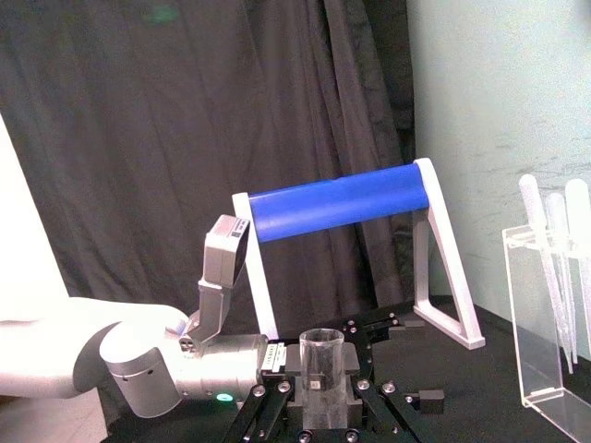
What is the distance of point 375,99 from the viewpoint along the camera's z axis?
33.44 inches

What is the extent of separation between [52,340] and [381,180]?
1.452ft

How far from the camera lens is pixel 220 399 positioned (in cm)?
32.2

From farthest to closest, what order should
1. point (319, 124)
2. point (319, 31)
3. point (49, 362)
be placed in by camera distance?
point (319, 124) > point (319, 31) > point (49, 362)

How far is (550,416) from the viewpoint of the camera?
13.90 inches

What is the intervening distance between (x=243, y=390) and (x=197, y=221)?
3.141ft

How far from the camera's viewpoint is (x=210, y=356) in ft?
1.054

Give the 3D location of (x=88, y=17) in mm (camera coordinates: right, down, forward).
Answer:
(-691, -687, 1179)

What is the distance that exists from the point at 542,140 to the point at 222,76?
899mm

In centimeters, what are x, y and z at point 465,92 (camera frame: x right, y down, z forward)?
(45.5, -36.8, 98.6)

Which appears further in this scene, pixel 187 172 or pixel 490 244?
pixel 187 172

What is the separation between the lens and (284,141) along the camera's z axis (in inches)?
44.42

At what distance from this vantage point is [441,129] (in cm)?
114.2

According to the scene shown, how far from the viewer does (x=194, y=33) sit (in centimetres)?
113.9

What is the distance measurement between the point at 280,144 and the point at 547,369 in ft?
3.012

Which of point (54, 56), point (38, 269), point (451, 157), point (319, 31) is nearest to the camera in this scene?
point (319, 31)

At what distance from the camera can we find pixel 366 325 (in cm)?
35.0

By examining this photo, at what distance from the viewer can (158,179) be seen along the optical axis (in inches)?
47.68

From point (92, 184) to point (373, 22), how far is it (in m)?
1.050

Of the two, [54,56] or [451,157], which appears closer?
[451,157]

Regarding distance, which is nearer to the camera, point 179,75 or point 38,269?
point 179,75

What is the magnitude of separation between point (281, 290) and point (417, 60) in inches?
34.32

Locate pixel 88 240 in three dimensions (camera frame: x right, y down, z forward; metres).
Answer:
(-0.744, 0.046, 1.273)
